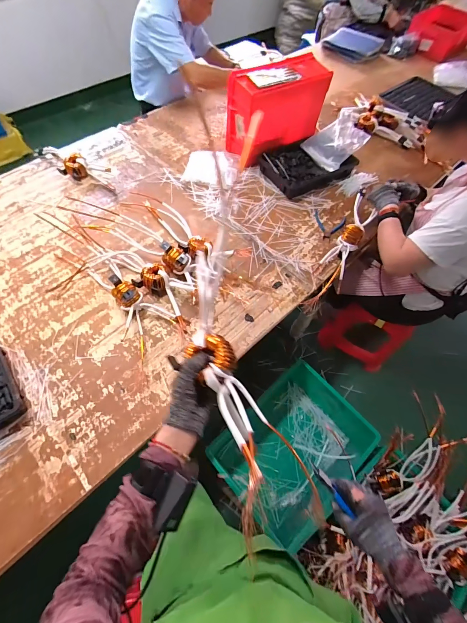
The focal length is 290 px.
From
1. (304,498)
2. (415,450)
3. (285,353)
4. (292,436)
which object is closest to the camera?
(415,450)

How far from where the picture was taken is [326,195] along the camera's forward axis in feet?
3.78

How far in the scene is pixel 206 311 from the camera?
88.5 centimetres

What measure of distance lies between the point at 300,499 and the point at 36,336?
112.0 cm

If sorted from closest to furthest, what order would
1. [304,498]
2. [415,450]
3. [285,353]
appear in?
[415,450], [304,498], [285,353]

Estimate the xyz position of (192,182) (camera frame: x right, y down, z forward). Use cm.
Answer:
(-16.6, -51.9, 115.3)

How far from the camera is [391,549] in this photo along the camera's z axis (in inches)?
17.16

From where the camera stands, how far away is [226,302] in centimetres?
90.2

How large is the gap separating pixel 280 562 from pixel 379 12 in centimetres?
290.6

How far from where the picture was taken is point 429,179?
124.2 centimetres

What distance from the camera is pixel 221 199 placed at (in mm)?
1113

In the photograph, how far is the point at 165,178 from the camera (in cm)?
116.6

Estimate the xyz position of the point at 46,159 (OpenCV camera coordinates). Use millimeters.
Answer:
(-786, -635, 1196)

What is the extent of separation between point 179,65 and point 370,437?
5.745 feet

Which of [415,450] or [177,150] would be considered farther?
[177,150]

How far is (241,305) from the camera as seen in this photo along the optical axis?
35.39 inches

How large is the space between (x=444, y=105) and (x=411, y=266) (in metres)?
0.44

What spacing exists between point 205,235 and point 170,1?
1.06 m

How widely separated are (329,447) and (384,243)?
849 mm

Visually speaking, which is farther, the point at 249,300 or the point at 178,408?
the point at 249,300

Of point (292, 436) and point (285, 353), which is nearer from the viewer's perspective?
point (292, 436)

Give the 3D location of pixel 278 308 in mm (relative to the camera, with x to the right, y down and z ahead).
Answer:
(142, -9, 896)

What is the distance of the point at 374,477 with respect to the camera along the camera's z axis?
1025 millimetres
